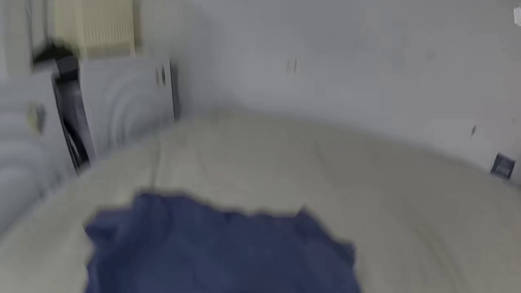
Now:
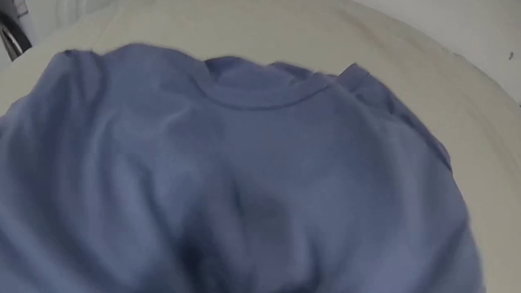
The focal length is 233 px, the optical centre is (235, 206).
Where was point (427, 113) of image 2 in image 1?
[346, 221]
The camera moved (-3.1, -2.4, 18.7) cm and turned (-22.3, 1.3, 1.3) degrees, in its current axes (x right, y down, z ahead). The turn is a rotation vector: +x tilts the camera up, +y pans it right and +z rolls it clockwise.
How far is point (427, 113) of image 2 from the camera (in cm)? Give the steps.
Same point in image 1: (346, 221)
Lens distortion: too large to triangulate
Depth by eye ~ 19.7 cm
